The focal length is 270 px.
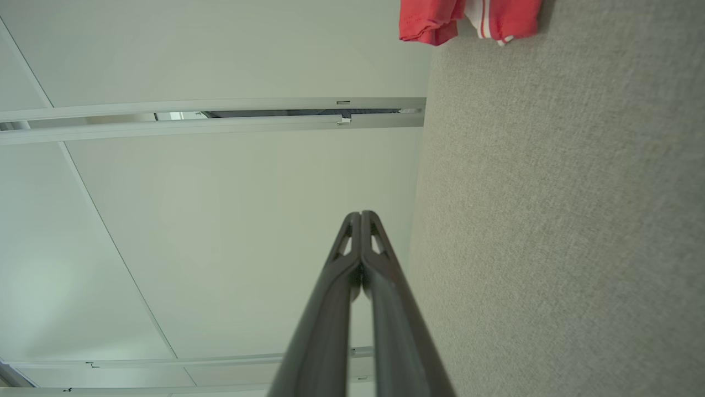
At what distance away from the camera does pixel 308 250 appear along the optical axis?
938mm

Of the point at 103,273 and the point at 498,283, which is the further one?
the point at 103,273

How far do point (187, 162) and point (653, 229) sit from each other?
34.52 inches

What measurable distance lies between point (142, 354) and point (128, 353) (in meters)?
0.057

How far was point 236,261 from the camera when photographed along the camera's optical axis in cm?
93.5

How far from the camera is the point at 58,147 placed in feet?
2.264

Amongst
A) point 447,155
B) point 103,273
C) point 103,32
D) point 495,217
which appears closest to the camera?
point 495,217

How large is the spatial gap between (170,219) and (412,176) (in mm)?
755

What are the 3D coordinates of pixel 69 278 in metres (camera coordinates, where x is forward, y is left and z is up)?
(0.900, 0.979, -0.277)

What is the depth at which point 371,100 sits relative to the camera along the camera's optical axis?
28.26 inches

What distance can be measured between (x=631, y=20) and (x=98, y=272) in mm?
1306

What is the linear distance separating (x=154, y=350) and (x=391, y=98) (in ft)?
4.467

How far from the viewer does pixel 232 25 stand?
0.609 m

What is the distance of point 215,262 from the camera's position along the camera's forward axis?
36.59 inches

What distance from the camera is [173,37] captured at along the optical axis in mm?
605

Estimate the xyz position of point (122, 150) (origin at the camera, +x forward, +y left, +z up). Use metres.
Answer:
(0.716, 0.621, 0.131)

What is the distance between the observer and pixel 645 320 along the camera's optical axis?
0.388 feet

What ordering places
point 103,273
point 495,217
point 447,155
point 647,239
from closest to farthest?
point 647,239 → point 495,217 → point 447,155 → point 103,273

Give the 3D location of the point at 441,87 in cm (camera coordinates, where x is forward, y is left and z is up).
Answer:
(33.6, -10.9, 13.7)

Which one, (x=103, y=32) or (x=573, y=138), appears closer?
(x=573, y=138)

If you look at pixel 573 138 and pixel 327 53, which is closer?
pixel 573 138

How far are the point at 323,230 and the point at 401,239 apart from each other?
269mm

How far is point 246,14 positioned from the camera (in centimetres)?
60.3
